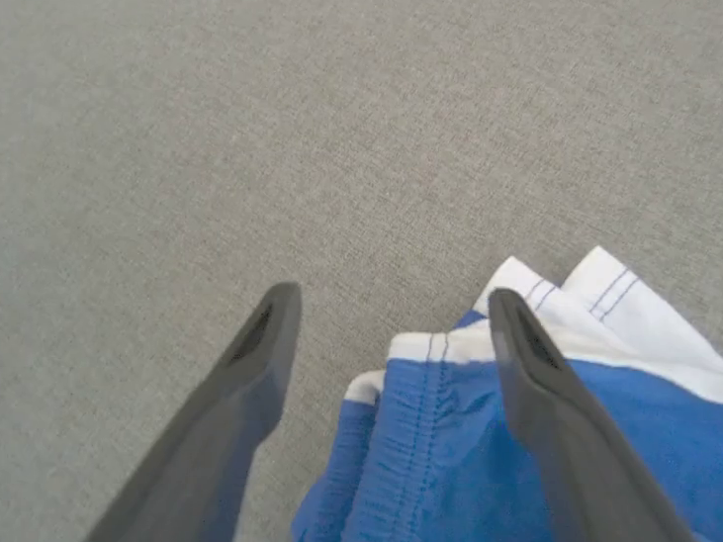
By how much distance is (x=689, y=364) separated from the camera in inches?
6.40

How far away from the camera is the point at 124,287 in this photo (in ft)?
0.764

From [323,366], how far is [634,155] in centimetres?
15.4

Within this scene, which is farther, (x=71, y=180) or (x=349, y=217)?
(x=71, y=180)

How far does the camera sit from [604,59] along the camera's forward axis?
0.216 m

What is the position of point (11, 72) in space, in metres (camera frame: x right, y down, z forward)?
(-0.227, -0.128, 0.311)

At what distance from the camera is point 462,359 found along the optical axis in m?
0.150

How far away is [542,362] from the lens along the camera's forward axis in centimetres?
8.5

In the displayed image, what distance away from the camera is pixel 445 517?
152 mm

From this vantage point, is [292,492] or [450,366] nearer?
[450,366]

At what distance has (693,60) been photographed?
20.8 cm

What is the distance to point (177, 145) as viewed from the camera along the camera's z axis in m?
0.251

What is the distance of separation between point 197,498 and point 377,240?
15.4 cm

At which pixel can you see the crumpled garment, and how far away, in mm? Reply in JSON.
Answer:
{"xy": [424, 472], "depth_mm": 140}

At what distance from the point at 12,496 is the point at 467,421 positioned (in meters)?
0.216

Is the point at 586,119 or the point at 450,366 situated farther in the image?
the point at 586,119

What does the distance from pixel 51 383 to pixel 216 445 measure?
0.683ft

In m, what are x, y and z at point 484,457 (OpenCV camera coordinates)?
(0.039, 0.059, 0.156)
